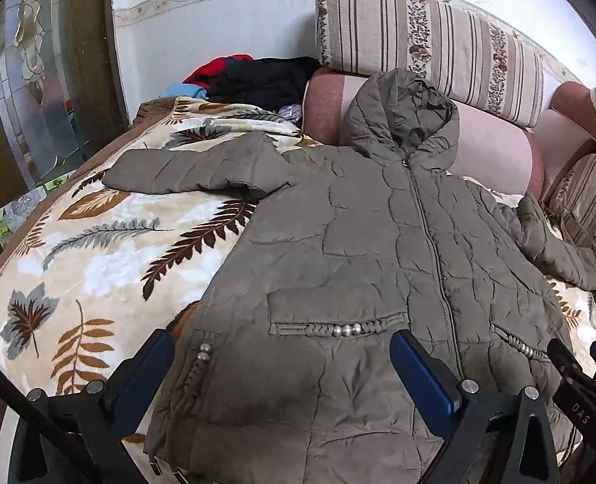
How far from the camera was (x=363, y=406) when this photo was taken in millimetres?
173

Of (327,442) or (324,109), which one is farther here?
(324,109)

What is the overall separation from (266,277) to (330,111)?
20.61 inches

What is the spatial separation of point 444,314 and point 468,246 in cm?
15.7

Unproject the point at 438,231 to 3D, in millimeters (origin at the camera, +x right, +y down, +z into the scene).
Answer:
(221, -20, 358)

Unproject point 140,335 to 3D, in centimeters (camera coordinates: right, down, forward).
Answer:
(-16.6, 9.8, 22.0)

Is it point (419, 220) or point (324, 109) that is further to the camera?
point (324, 109)

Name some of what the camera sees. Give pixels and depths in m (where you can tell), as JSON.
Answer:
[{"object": "beaded pocket", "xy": [339, 329], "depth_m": 0.227}, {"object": "glass-panelled door", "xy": [36, 85]}, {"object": "olive quilted hooded jacket", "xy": [367, 271], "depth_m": 0.280}, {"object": "leaf-patterned blanket", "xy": [90, 258], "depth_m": 0.286}]

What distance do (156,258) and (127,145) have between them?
481 millimetres

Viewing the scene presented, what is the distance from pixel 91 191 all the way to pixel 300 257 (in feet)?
1.600

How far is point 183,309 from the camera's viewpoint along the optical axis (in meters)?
0.252

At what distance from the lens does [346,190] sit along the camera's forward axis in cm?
40.3

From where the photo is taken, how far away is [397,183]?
17.61 inches

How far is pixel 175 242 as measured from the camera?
324mm

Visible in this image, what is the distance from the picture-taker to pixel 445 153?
503 mm

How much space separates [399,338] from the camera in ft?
0.308

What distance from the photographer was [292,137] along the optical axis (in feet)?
1.956

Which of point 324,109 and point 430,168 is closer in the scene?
point 430,168
